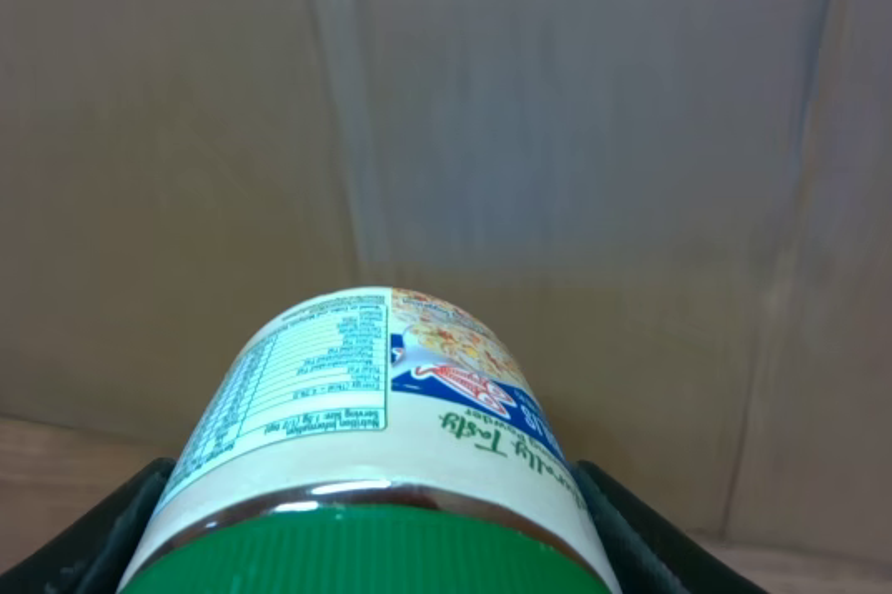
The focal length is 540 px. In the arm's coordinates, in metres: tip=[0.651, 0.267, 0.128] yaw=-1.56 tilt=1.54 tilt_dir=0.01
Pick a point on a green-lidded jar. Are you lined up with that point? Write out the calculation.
Green-lidded jar: pixel (371, 480)
Spot straight below the gripper: (387, 490)
Error right in the picture ≈ 0.002 m
Error up in the picture ≈ -0.021 m
Picture right, in the arm's axes = (cos(yaw), sin(yaw)) = (cos(-1.56), sin(-1.56)) = (0.011, -1.000)
Picture up, in the arm's axes = (-sin(yaw), cos(yaw)) = (1.000, 0.011)
Move = error right × picture right + error up × picture up = 0.002 × (0.011, -1.000) + (-0.021) × (1.000, 0.011) = (-0.021, -0.002) m
Goal = tip + move = (0.651, 0.267) + (-0.021, -0.002) = (0.630, 0.265) m
Distance to move = √((-0.021)² + (-0.002)²) = 0.021 m
Lined up (within 0.02 m)? 0.021 ≥ 0.02, so no
